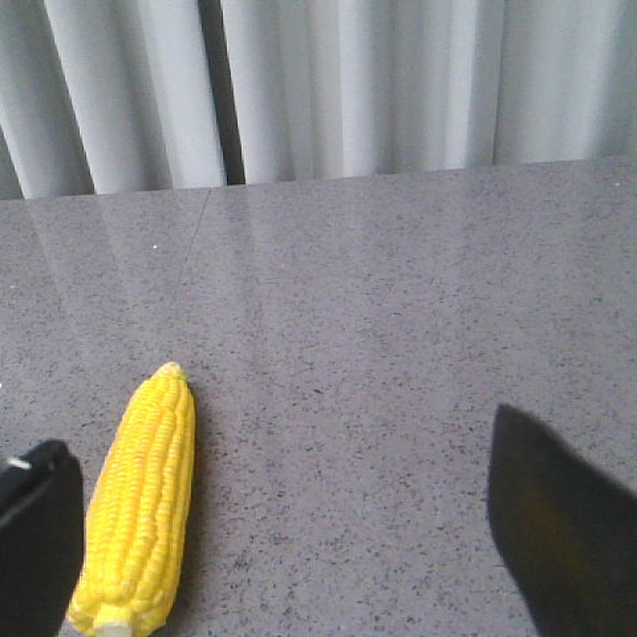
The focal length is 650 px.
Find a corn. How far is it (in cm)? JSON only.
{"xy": [124, 596], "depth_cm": 28.0}
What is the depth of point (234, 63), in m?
0.69
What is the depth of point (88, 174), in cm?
79.6
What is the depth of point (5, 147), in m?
0.77
